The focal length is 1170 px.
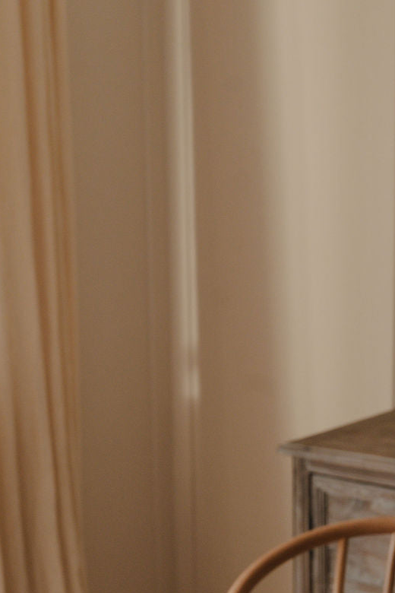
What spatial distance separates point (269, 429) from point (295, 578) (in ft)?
2.53

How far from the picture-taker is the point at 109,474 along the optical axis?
120 inches

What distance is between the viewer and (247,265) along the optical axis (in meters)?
2.98

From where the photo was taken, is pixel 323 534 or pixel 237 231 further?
pixel 237 231

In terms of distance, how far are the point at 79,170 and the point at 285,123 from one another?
1.71 feet

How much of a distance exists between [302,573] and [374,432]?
313 millimetres

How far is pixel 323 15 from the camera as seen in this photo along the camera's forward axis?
2.79 m

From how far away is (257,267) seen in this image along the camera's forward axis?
297 cm

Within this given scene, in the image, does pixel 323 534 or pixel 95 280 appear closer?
pixel 323 534

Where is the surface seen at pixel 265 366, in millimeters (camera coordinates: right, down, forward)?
(173, 179, 2982)

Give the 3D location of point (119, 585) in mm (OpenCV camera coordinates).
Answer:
(-208, 769, 3071)

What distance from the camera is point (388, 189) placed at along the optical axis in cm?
272

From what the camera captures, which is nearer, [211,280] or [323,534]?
[323,534]

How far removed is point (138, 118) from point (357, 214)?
0.67 metres

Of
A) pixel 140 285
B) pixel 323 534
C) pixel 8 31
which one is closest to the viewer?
pixel 323 534

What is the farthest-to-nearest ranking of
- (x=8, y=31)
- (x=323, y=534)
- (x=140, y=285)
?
(x=140, y=285) → (x=8, y=31) → (x=323, y=534)

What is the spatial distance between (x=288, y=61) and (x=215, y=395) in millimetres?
868

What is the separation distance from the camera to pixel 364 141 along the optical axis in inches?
108

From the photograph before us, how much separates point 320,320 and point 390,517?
1.17 meters

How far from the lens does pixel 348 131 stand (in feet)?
9.09

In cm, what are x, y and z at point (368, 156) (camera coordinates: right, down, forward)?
(39, -32, 275)

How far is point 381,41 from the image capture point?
8.84 ft

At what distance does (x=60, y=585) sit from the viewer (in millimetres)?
2708
